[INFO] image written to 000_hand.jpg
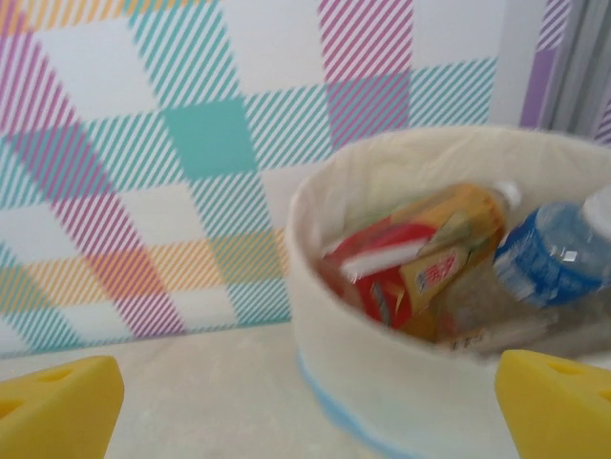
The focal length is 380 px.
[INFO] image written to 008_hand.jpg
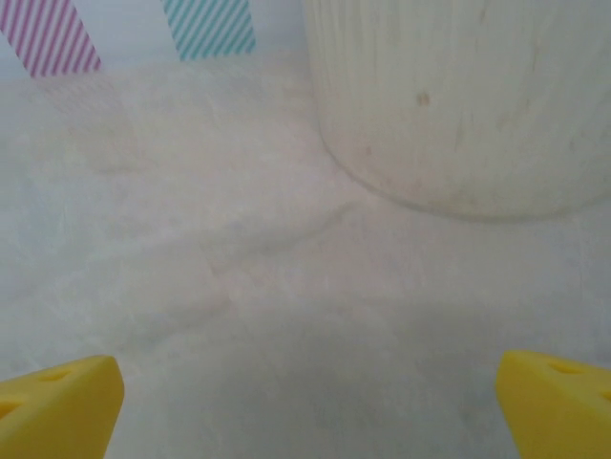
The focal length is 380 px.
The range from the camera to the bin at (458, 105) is 6.3 inches.
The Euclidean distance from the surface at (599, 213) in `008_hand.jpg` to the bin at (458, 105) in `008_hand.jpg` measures 4.7 inches.
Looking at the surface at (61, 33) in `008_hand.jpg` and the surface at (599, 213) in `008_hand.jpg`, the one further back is the surface at (61, 33) in `008_hand.jpg`.
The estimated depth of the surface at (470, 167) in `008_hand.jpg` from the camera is 7.3 inches.
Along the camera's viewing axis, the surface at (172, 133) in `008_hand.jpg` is 12.1 inches out.
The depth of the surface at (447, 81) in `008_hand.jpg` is 6.1 inches.
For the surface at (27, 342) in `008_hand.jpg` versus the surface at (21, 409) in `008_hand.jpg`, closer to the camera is the surface at (21, 409) in `008_hand.jpg`.
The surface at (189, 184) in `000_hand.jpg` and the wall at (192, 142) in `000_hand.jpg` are 2.1 inches apart.
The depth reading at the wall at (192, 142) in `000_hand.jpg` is 16.3 inches.
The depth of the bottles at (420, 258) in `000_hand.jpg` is 10.1 inches.
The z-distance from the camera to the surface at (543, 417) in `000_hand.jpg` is 3.0 inches.
